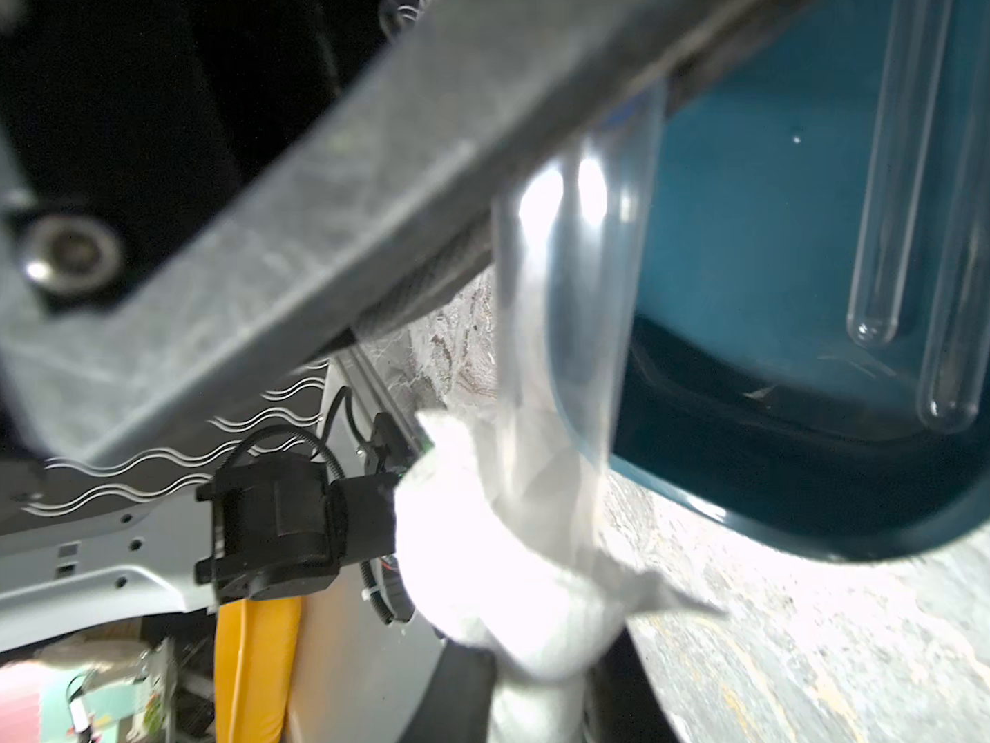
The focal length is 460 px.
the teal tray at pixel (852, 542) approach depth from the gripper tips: 13 mm
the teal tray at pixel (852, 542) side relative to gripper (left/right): right
